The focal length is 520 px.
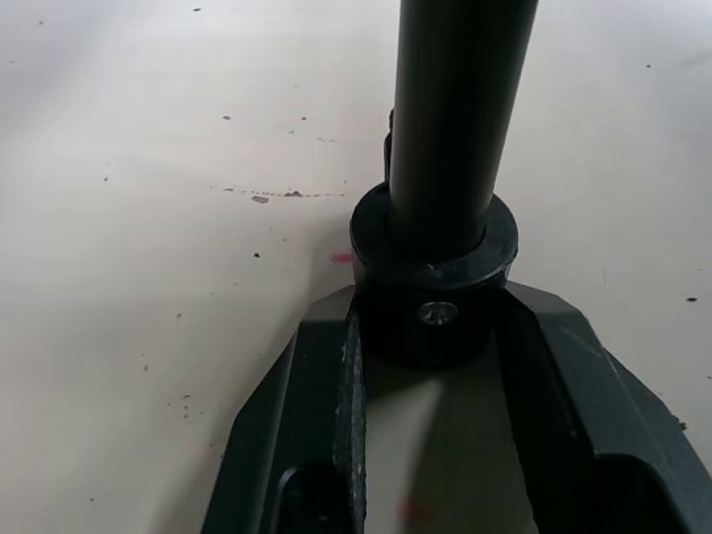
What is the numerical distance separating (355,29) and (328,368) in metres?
0.164

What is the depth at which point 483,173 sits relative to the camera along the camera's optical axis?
0.232 feet

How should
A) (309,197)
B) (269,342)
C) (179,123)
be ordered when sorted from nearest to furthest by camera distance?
(269,342) → (309,197) → (179,123)

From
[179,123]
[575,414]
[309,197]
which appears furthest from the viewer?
[179,123]

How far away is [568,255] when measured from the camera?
116 millimetres

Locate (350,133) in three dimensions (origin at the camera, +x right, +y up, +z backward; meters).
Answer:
(-0.002, 0.039, -0.151)

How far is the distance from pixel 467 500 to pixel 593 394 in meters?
0.032

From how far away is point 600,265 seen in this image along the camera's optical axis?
11.4 centimetres

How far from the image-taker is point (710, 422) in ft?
0.294

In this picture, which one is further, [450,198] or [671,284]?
[671,284]

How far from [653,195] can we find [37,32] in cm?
22.3

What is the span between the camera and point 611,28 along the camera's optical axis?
0.189 metres

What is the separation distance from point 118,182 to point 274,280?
5.8cm

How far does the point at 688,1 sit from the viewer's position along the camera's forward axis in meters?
0.202

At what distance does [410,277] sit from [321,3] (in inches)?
6.87

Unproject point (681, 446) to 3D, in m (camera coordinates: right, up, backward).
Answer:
(0.038, -0.021, -0.059)

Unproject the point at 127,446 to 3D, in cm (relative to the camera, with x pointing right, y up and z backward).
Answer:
(-4.0, -3.1, -9.2)

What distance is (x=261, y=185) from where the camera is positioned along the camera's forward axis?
5.33 inches

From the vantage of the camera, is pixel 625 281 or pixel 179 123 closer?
pixel 625 281

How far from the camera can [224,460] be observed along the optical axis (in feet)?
0.208

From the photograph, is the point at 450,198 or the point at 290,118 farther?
the point at 290,118

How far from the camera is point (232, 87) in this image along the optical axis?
0.170 m

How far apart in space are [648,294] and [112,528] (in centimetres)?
11.0
